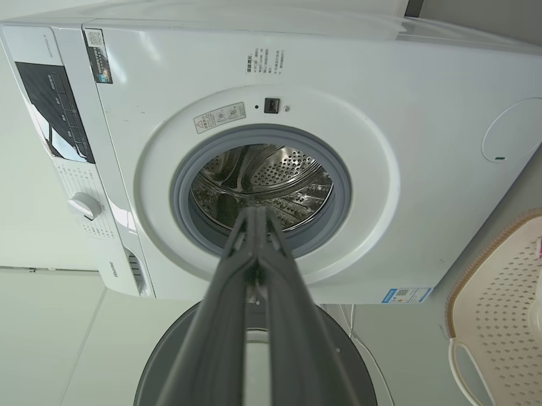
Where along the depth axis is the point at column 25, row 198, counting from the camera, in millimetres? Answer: 1155 mm
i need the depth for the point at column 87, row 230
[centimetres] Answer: 54.2 cm
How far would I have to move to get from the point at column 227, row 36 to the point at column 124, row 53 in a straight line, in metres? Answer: 0.133 m
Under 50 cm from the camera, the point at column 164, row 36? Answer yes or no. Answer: yes
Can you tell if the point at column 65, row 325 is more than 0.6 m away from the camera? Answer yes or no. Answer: yes
